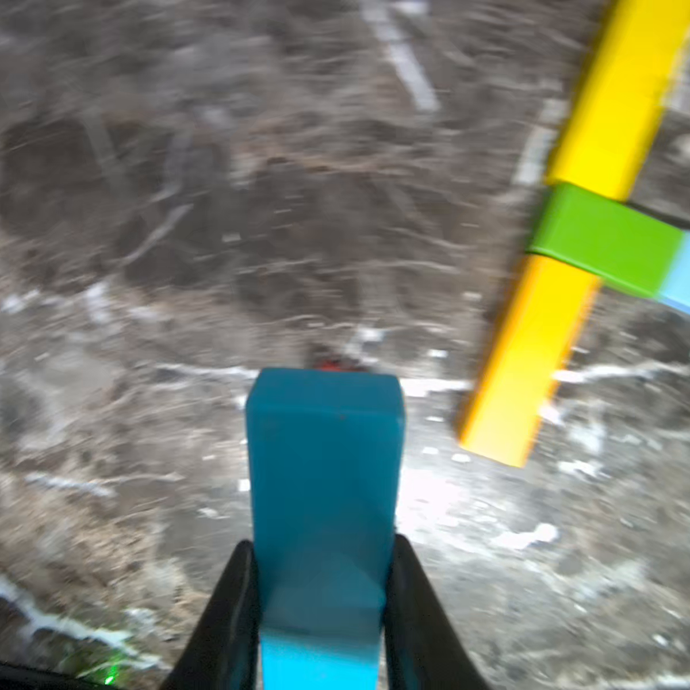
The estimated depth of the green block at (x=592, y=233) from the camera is 17.0 cm.
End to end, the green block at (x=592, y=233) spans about 6.0 cm.
